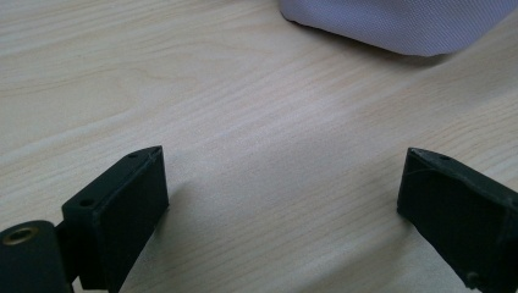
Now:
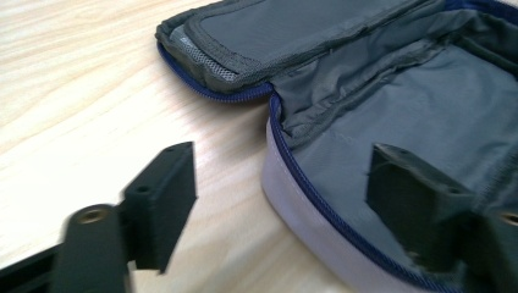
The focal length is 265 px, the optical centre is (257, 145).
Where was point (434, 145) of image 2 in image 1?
out of view
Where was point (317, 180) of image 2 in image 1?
out of view
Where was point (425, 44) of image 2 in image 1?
out of view
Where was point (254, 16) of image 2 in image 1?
out of view
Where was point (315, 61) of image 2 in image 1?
out of view
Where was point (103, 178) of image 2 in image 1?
out of view
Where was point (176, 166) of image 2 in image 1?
on the gripper
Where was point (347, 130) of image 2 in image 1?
out of view
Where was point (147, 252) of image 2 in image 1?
on the gripper
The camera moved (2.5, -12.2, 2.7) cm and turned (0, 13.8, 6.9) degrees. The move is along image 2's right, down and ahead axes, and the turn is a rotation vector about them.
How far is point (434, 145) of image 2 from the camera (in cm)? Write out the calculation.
Match in image 1: out of view, so can't triangulate
Depth by eye ≈ 17.0 cm
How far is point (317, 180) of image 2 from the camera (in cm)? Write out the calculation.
Match in image 1: out of view, so can't triangulate
Depth by eye ≈ 13.8 cm
